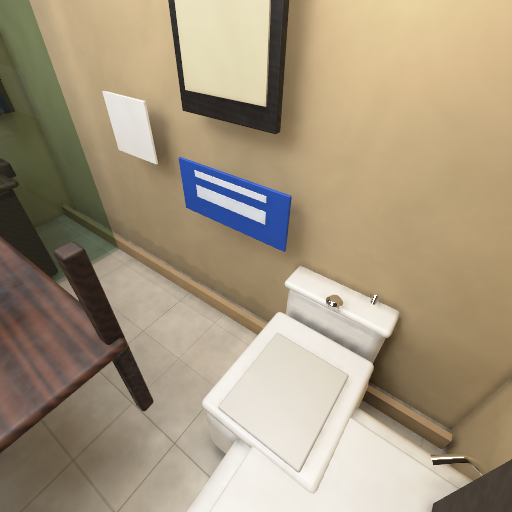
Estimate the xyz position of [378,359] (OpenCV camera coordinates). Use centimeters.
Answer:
(59.1, 49.9, 144.4)

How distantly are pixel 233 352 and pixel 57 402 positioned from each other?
106.2 cm

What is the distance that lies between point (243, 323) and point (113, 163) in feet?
4.380

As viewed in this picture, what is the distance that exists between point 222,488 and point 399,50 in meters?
1.359

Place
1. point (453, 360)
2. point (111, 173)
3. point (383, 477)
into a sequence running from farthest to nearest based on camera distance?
point (111, 173), point (453, 360), point (383, 477)

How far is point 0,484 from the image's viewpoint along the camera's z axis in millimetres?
1216

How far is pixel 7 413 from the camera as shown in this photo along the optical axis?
2.200 feet

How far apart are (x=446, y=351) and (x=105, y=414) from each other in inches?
60.66

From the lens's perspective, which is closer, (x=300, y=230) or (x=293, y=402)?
(x=293, y=402)

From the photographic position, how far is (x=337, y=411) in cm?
108.2

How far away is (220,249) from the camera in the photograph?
1.748 meters

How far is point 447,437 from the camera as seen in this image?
4.223ft

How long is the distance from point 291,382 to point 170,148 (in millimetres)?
1250

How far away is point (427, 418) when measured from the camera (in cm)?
144.0

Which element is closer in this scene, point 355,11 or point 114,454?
point 355,11

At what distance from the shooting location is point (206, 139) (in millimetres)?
1358

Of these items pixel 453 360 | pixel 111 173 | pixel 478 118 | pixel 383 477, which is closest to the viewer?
pixel 478 118

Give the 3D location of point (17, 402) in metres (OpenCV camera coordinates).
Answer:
(-0.549, 0.337, 0.689)

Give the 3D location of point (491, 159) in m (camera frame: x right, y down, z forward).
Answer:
(0.622, -0.255, 0.791)

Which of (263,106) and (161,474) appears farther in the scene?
(161,474)

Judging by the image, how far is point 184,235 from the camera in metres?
1.903

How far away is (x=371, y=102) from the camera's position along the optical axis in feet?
2.911

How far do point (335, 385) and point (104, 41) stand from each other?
1843 mm
